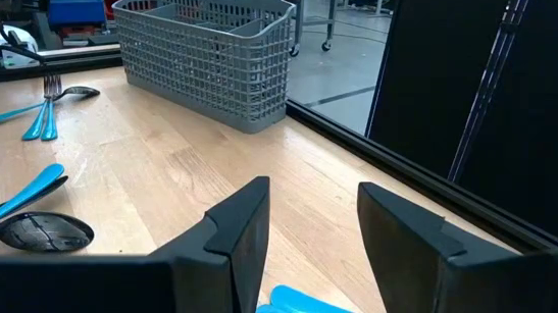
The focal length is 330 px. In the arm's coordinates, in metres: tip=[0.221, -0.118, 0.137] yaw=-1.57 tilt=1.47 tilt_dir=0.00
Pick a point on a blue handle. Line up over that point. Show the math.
Blue handle: pixel (33, 134)
Where the gripper would land: below the image
Gap right in the image ~ -0.326 m
Gap up in the image ~ 0.274 m
Image right, in the arm's axes = (cos(yaw), sin(yaw)) = (cos(-1.57), sin(-1.57)) = (0.001, -1.000)
Image up, in the arm's axes = (-sin(yaw), cos(yaw)) = (1.000, 0.001)
Move = gap right * image right + gap up * image up = -0.326 * (0.001, -1.000) + 0.274 * (1.000, 0.001) = (0.274, 0.326) m
Target = tip + move = (0.221, -0.118) + (0.274, 0.326) = (0.495, 0.208) m
Length of the move = sqrt(0.274**2 + 0.326**2) = 0.426 m
Lined up before moving (within 0.02 m)? 0.426 >= 0.02, so no
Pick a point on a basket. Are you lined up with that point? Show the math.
Basket: pixel (205, 43)
Where the gripper would land: below the image
Gap right in the image ~ -0.115 m
Gap up in the image ~ 0.344 m
Image right, in the arm's axes = (cos(yaw), sin(yaw)) = (cos(-1.57), sin(-1.57)) = (0.001, -1.000)
Image up, in the arm's axes = (-sin(yaw), cos(yaw)) = (1.000, 0.001)
Move = gap right * image right + gap up * image up = -0.115 * (0.001, -1.000) + 0.344 * (1.000, 0.001) = (0.344, 0.115) m
Target = tip + move = (0.221, -0.118) + (0.344, 0.115) = (0.565, -0.003) m
Length of the move = sqrt(0.344**2 + 0.115**2) = 0.363 m
Lined up (within 0.02 m)? 0.363 >= 0.02, so no
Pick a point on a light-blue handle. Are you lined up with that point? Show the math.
Light-blue handle: pixel (51, 173)
Where the gripper would land: below the image
Gap right in the image ~ -0.230 m
Gap up in the image ~ 0.168 m
Image right, in the arm's axes = (cos(yaw), sin(yaw)) = (cos(-1.57), sin(-1.57)) = (0.001, -1.000)
Image up, in the arm's axes = (-sin(yaw), cos(yaw)) = (1.000, 0.001)
Move = gap right * image right + gap up * image up = -0.230 * (0.001, -1.000) + 0.168 * (1.000, 0.001) = (0.168, 0.230) m
Target = tip + move = (0.221, -0.118) + (0.168, 0.230) = (0.389, 0.112) m
Length of the move = sqrt(0.168**2 + 0.230**2) = 0.285 m
Lined up (within 0.02 m)? 0.285 >= 0.02, so no
